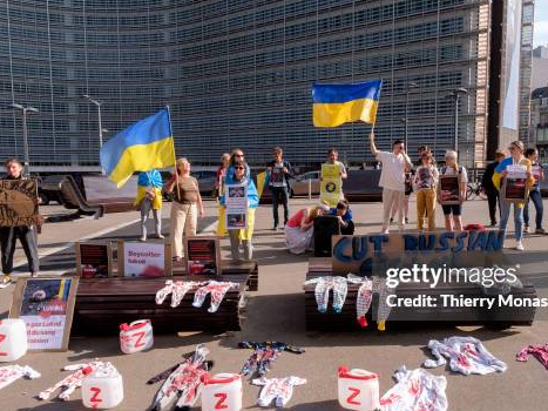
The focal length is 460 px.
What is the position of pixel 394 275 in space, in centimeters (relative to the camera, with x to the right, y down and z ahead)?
(134, 77, 498)

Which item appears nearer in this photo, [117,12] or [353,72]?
[353,72]

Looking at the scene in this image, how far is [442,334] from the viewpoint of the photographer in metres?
4.69

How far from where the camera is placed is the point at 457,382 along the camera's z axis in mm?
3693

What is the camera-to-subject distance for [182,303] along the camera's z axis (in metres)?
4.82

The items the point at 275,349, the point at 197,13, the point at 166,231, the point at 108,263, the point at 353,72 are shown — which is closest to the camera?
the point at 275,349

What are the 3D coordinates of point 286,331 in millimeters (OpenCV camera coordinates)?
(145, 1374, 4983)

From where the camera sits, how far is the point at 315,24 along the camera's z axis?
48.6 metres

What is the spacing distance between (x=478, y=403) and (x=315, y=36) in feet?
161

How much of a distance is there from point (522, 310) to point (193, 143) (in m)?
56.1

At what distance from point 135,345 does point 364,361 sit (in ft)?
7.26

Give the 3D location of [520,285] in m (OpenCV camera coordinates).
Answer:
(2.56, 0.84, 4.58)

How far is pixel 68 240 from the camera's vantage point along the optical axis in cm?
1150

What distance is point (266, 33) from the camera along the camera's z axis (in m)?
52.2

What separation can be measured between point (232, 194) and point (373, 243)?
287 cm

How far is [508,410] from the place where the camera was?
10.6 ft

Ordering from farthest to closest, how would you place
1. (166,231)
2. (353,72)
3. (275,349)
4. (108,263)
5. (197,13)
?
(197,13) > (353,72) > (166,231) > (108,263) > (275,349)

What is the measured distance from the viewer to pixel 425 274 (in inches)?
196

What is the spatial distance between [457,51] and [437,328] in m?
40.4

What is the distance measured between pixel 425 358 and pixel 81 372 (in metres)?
3.07

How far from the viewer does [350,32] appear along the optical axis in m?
46.0

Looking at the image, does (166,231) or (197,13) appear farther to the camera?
(197,13)

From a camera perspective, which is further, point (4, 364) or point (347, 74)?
point (347, 74)
